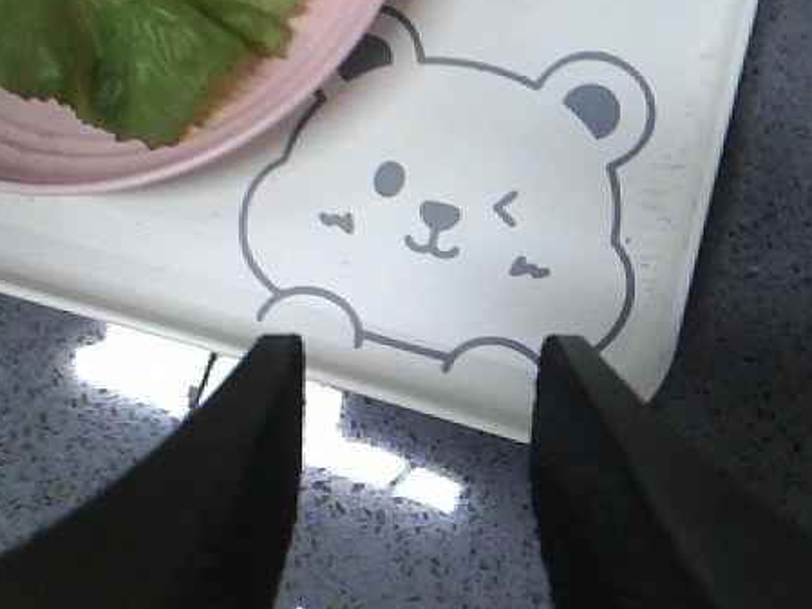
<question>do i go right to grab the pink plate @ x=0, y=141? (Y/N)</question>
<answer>N</answer>
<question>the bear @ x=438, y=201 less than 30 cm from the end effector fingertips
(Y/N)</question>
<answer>Y</answer>
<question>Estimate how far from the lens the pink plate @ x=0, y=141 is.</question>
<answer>It's roughly 26.5 cm from the lens.</answer>
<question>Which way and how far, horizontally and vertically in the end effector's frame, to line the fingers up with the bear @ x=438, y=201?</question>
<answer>It's 0.5 cm to the right and 2.9 cm down.</answer>
